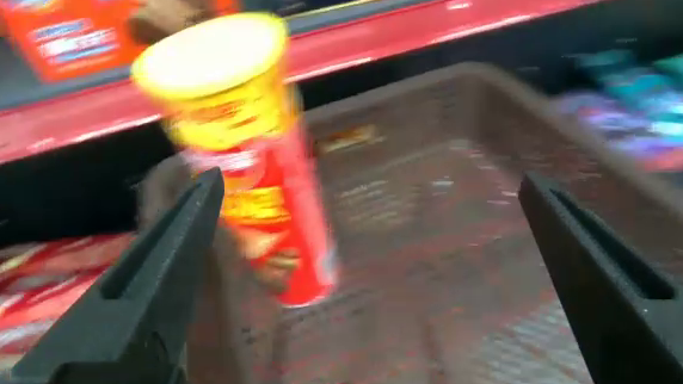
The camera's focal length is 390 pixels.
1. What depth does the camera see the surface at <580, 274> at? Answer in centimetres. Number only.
8.9
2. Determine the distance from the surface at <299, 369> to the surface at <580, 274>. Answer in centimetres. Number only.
25.3
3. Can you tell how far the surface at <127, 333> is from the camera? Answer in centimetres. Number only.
6.7
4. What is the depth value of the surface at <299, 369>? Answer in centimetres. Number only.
29.6
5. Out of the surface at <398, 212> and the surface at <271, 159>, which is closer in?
surface at <271, 159>
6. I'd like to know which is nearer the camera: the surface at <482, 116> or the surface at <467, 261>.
surface at <467, 261>
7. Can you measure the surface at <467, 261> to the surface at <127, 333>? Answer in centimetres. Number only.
31.0
